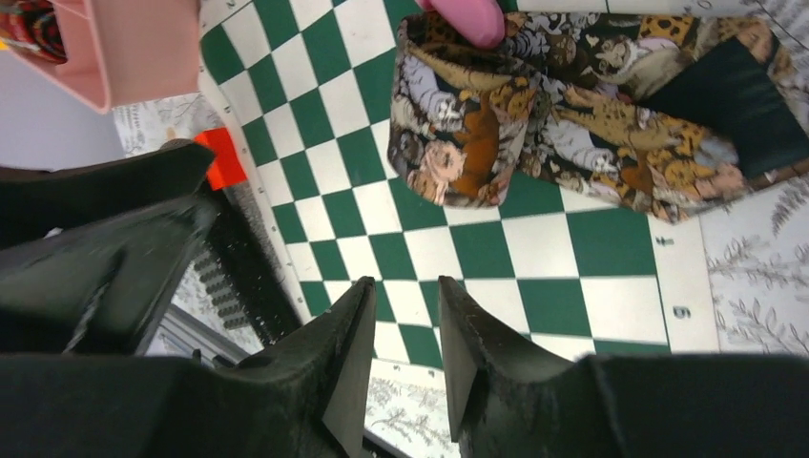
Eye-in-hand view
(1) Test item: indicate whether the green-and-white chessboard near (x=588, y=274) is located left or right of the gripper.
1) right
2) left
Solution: 1
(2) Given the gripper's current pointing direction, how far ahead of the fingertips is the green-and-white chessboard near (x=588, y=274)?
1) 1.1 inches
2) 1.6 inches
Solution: 2
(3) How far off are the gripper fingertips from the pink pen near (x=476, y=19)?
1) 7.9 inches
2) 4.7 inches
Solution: 2
